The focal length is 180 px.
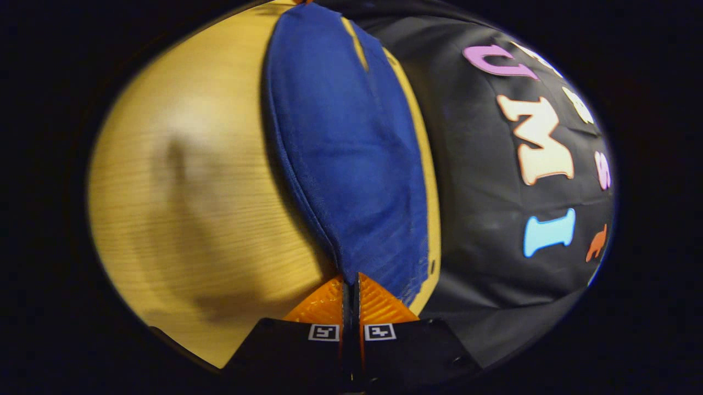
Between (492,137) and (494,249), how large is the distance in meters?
0.461

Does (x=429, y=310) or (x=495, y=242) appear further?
(x=429, y=310)

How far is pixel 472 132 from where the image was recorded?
48.5 centimetres

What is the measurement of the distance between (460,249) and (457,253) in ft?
0.083

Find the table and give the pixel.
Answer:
(197, 186)

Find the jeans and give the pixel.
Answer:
(351, 159)

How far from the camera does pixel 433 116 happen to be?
0.571 metres

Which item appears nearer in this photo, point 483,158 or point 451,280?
point 483,158

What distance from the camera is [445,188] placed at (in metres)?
0.576

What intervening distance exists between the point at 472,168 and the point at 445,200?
16.8 cm

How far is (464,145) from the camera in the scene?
511 millimetres

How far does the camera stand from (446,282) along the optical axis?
622mm

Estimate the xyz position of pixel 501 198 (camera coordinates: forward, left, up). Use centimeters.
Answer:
(44.8, -51.4, 1.1)

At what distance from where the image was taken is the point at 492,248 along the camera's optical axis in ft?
1.568

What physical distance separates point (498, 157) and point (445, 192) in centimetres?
26.1

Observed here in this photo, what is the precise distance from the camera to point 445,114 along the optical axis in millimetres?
538

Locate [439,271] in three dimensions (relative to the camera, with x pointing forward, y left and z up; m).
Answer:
(0.638, -0.373, -0.340)

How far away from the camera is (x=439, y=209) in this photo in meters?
0.588
